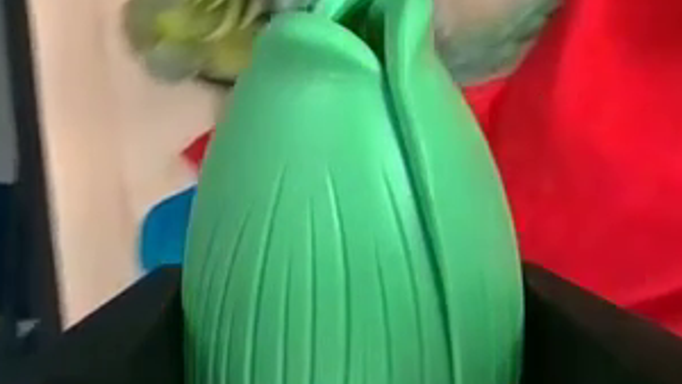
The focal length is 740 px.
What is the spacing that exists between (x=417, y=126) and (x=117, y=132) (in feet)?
1.095

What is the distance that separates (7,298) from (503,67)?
274 mm

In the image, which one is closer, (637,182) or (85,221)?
(637,182)

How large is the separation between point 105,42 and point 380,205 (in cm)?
35.5

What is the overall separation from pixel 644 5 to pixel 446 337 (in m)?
0.246

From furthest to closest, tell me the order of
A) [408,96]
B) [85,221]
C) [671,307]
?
[85,221] → [671,307] → [408,96]

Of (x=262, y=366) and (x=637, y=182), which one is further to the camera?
(x=637, y=182)

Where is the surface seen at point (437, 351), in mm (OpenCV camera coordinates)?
(10, 17, 80)

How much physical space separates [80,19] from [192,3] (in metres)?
0.156

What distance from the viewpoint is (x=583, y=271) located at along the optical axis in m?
0.286

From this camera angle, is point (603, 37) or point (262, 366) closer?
point (262, 366)

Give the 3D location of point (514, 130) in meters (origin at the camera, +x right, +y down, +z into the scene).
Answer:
(0.068, -0.024, 0.298)

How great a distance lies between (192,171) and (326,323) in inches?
11.62

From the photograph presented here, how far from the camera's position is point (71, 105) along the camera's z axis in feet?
1.309

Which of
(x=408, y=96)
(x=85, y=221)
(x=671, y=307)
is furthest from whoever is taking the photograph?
(x=85, y=221)

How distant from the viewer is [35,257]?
15.62 inches

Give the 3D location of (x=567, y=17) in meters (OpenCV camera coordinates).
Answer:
(0.087, -0.068, 0.293)

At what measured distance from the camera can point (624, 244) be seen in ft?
0.922

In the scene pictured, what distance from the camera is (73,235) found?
0.389 m

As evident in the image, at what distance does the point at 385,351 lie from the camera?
0.079 m

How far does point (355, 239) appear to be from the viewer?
0.077 m

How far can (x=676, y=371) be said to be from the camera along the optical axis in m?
0.074

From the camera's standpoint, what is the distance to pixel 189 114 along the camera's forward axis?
0.368m
